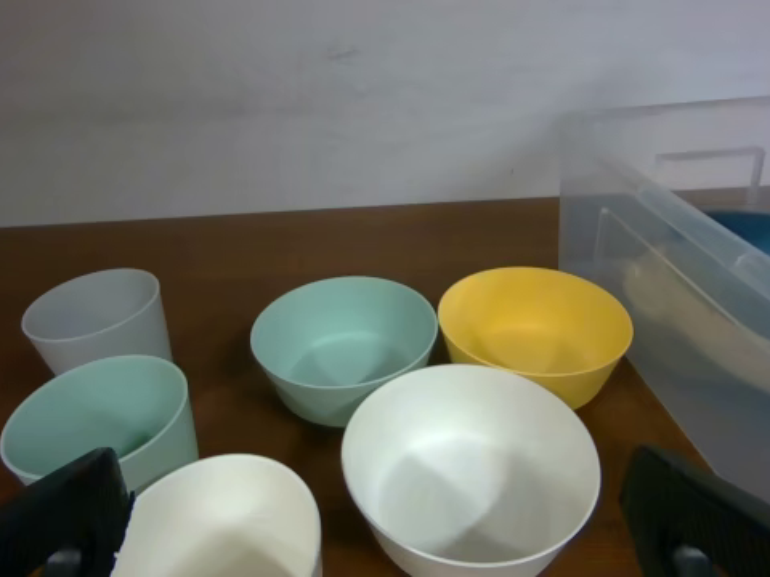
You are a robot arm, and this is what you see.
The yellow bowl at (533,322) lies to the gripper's right.
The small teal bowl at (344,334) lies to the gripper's left.
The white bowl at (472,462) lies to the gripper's right.
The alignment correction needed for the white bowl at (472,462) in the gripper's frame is 50 mm right and 136 mm down.
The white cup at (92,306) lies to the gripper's left.
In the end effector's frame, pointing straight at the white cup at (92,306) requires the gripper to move down.
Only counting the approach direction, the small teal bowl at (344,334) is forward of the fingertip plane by 268 mm.
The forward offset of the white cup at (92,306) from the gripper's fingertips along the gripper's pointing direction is 225 mm.
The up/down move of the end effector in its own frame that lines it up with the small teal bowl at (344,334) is 131 mm down.
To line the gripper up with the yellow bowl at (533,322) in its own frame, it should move 114 mm right and 122 mm down.
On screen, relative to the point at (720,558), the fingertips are higher.
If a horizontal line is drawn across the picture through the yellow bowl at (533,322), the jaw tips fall below it.
